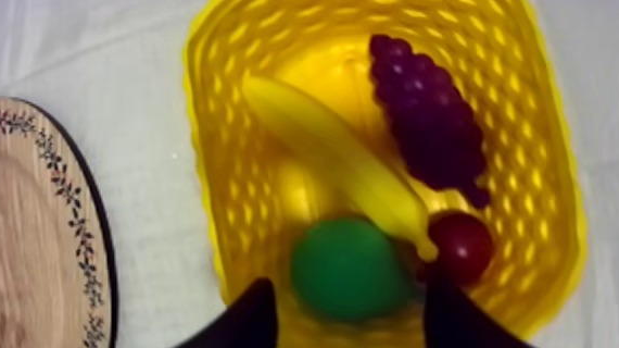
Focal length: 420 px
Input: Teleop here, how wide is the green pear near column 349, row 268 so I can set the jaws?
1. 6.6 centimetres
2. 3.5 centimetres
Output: 1. 6.6 centimetres
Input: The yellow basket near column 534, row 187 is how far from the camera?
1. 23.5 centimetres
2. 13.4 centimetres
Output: 1. 23.5 centimetres
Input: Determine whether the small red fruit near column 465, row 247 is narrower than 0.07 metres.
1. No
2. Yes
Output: 2. Yes
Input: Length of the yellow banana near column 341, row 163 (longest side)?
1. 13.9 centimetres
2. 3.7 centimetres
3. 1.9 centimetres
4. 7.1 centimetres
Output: 1. 13.9 centimetres
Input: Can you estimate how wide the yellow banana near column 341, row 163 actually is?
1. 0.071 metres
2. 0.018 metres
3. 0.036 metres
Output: 3. 0.036 metres
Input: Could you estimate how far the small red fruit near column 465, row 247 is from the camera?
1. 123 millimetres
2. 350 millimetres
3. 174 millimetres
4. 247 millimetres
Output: 4. 247 millimetres
